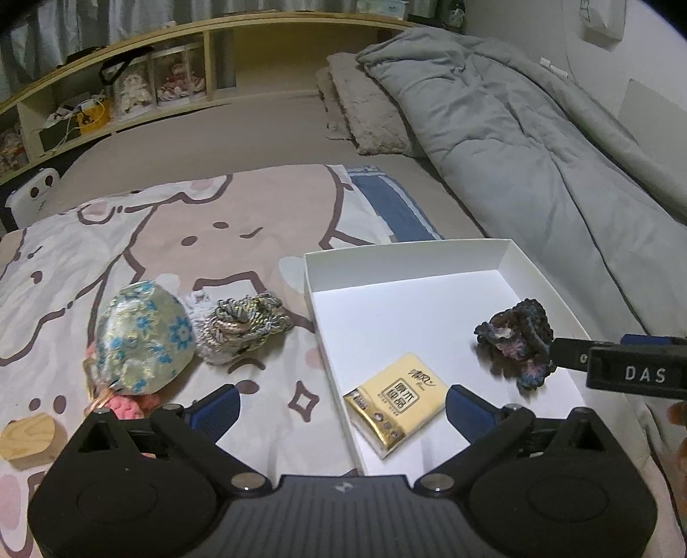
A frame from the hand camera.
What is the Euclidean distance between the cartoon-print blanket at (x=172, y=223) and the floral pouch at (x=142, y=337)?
25.4 centimeters.
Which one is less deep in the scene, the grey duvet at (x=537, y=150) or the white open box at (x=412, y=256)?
The white open box.
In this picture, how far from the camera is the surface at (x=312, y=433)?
24.7 centimeters.
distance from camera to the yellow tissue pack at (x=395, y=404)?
23.3 centimeters.
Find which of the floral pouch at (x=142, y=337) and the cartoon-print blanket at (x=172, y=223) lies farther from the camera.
The cartoon-print blanket.
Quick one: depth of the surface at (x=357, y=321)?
31.4 centimeters.
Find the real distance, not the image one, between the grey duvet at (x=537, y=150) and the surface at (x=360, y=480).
61.4 centimeters.
